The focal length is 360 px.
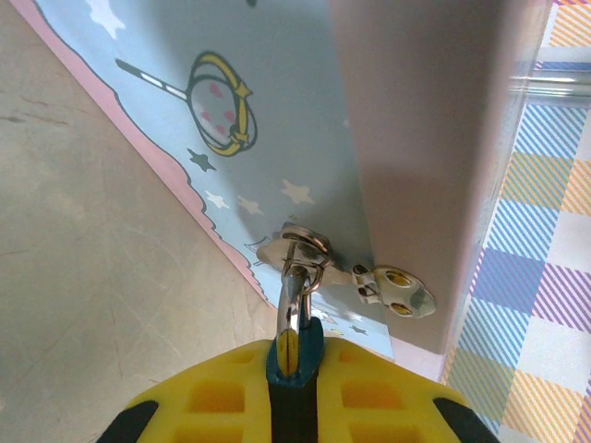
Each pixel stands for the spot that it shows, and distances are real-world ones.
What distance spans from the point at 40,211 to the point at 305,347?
6.1 cm

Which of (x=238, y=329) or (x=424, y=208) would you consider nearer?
(x=424, y=208)

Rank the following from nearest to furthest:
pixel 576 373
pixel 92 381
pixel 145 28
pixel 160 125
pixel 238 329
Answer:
pixel 145 28 → pixel 160 125 → pixel 92 381 → pixel 238 329 → pixel 576 373

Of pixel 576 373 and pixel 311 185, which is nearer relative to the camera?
pixel 311 185

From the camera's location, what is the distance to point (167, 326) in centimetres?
11.1

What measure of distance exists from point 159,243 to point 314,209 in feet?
0.172

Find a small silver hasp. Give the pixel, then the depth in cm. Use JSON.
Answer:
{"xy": [369, 284], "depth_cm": 8.0}

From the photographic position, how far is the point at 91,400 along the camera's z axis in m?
0.094

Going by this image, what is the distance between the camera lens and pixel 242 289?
0.142m

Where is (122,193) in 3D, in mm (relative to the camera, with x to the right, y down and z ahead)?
(-40, -7, 87)

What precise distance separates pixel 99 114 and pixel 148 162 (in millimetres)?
16

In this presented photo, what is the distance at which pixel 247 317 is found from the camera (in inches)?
5.91

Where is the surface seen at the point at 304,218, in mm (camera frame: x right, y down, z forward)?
(3, -1, 74)

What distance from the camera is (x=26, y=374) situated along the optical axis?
78 millimetres

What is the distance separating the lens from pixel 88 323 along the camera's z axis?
8.8 centimetres

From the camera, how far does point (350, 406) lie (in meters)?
0.064

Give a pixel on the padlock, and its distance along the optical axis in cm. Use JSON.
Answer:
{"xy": [294, 349], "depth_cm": 7.4}

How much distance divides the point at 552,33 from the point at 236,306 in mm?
630

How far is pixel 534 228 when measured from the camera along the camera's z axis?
59.2 centimetres

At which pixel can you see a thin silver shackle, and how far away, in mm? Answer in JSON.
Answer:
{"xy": [292, 305], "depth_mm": 77}
